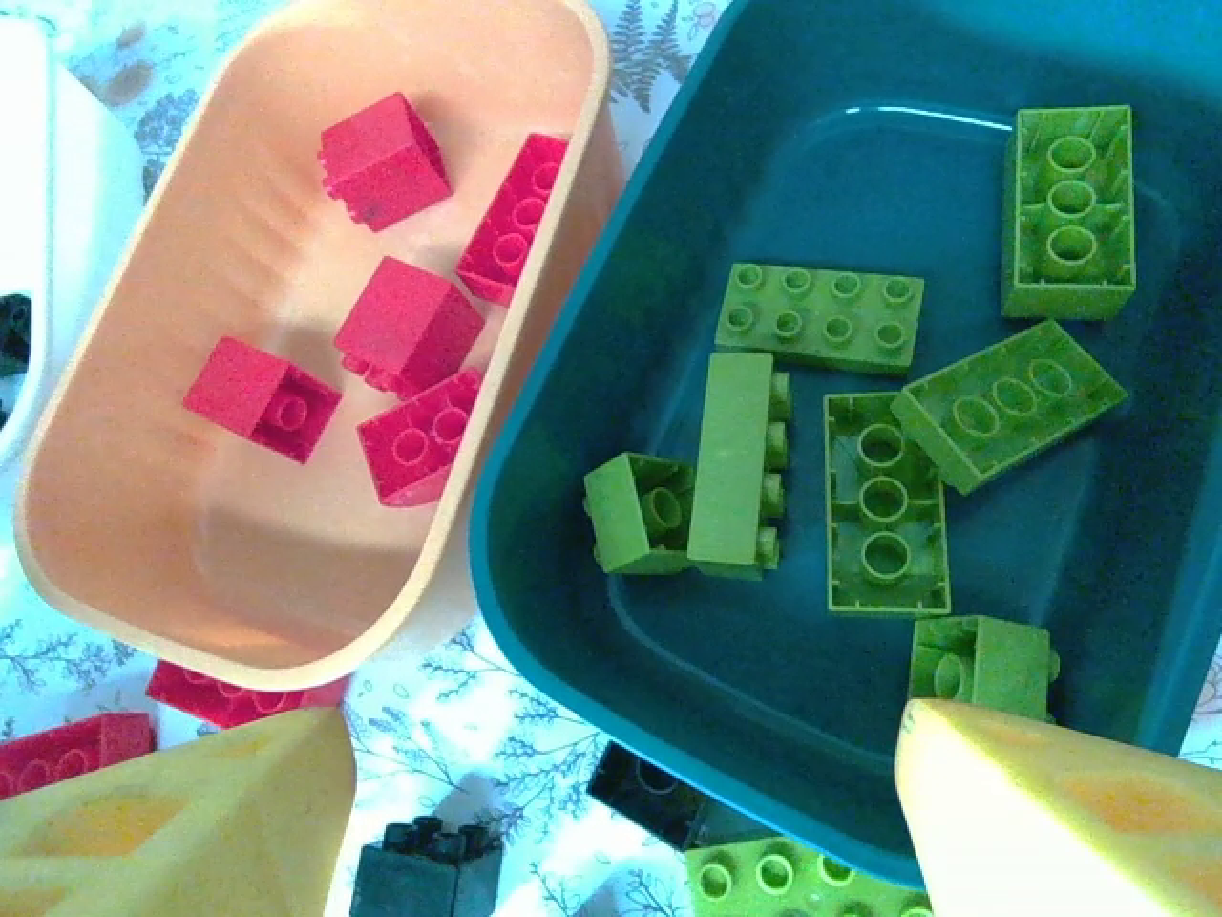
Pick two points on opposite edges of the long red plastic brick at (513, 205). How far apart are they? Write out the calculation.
Physical size ≈ 6.7 cm
Edge pixels: (479, 295), (540, 136)
Apparent size = sqrt((540 - 479)^2 + (295 - 136)^2) = 170 px
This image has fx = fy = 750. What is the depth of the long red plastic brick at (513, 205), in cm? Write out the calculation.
Distance = focal length * physical size / apparent size = 750 * 6.7 / 170 = 29.6 cm
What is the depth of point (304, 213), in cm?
32.2
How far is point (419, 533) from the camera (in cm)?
26.9
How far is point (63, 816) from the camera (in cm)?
6.6
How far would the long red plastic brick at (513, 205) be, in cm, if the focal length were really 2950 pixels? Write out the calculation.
Distance = focal length * physical size / apparent size = 2950 * 6.7 / 170 = 116.3 cm
